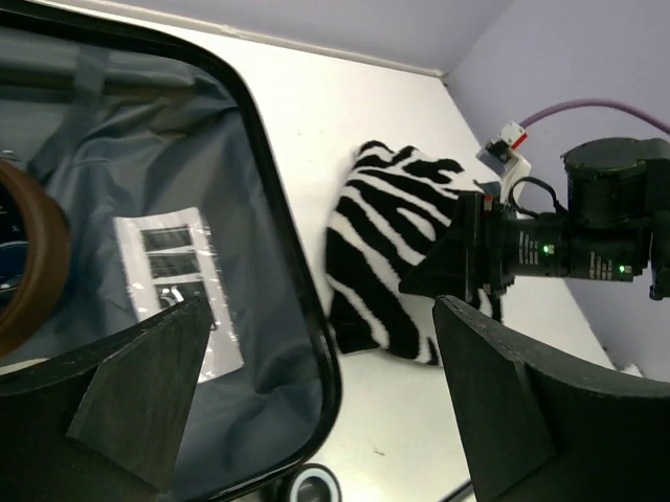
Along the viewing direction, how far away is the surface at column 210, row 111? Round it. The distance from the camera to the surface at column 210, row 111 is 43 cm.
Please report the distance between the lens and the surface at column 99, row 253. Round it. The camera sees the surface at column 99, row 253 at a depth of 36 cm.
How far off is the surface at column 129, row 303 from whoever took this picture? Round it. The image puts the surface at column 129, row 303 at a depth of 35 cm.
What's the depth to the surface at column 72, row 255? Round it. The surface at column 72, row 255 appears at a camera distance of 36 cm.
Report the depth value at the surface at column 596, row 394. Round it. The distance between the camera and the surface at column 596, row 394 comes out to 6 cm.
